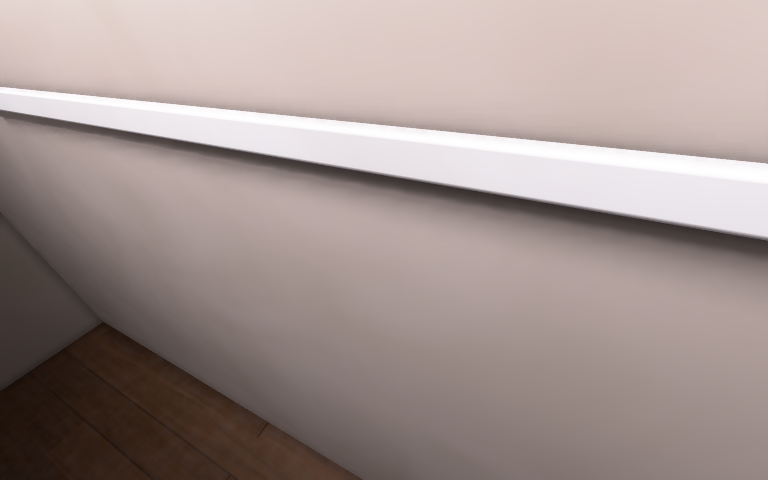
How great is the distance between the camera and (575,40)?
0.588ft

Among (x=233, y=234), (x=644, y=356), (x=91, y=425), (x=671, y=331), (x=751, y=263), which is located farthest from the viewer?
(x=91, y=425)

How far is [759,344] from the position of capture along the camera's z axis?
228 millimetres

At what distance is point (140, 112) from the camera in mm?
380

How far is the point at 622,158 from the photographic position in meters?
0.19

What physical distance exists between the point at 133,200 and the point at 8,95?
25.1 centimetres

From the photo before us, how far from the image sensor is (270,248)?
0.46 metres

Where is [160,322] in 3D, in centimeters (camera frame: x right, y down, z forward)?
(-79.3, 29.3, 105.5)

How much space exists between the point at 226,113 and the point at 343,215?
0.17 meters

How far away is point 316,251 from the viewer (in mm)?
413

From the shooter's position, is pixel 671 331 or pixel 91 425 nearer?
pixel 671 331

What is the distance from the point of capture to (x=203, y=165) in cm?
41.7

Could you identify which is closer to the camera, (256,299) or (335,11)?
(335,11)

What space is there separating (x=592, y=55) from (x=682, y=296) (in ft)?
0.65

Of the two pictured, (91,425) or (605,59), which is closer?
(605,59)

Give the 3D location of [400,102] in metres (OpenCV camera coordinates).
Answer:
(0.014, -0.114, 0.247)

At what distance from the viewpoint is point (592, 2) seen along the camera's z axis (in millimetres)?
168

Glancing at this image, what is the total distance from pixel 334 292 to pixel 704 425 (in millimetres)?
432

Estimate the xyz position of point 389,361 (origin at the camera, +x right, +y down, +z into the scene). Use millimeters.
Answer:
(9, 201, 493)

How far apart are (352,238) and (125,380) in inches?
64.53

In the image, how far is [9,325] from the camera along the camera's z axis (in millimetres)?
1315

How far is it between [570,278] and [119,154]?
686 mm

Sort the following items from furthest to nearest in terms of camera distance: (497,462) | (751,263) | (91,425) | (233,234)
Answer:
(91,425), (497,462), (233,234), (751,263)
